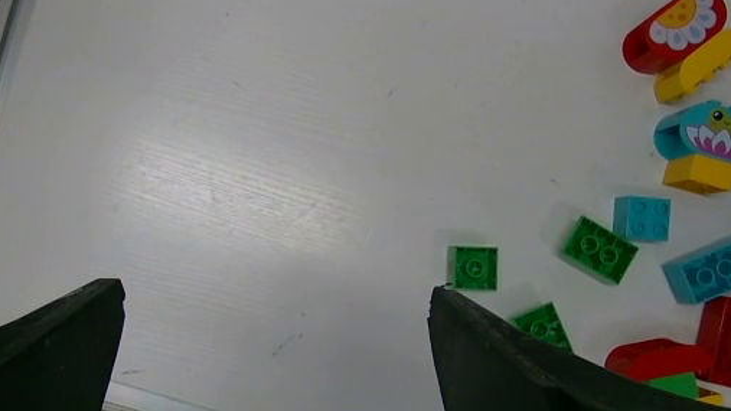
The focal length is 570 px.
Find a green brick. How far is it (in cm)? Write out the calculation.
Position in the image: (594, 248)
Endpoints: (571, 235), (628, 267)
Apparent span = √((628 − 571)² + (267 − 235)²) = 65 px
Actual span ≈ 4.7 cm
Depth = focal length × actual span / apparent span = 570 × 4.7 / 65 = 41.2 cm
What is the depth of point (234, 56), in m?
0.442
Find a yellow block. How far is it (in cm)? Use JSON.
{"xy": [697, 173], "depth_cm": 40.1}
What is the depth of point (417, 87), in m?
0.438
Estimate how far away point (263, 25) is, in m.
0.442
